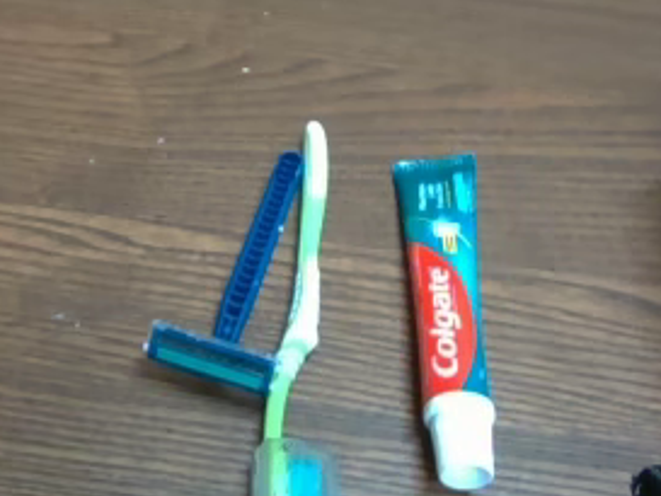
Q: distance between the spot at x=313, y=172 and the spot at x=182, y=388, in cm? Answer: 11
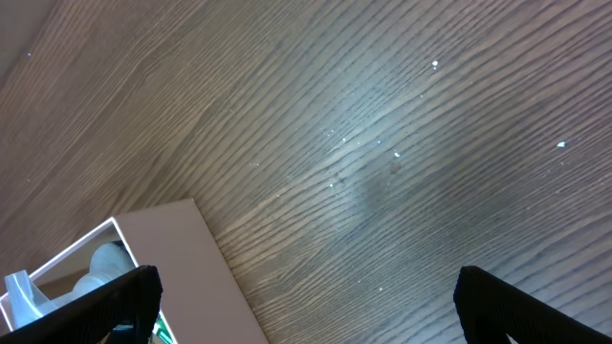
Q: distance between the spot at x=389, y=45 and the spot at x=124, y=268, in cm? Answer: 30
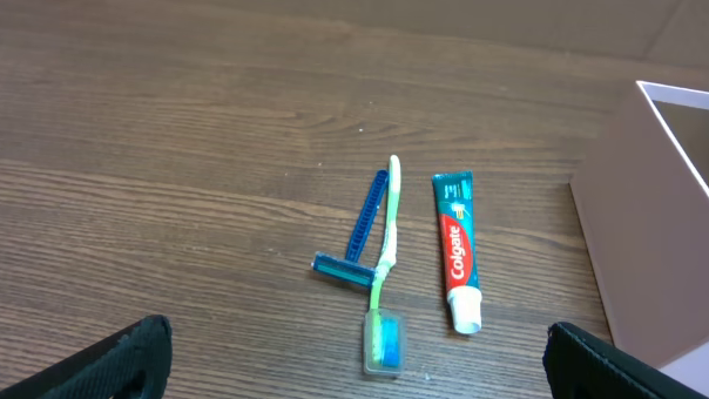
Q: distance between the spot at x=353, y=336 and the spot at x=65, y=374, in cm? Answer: 18
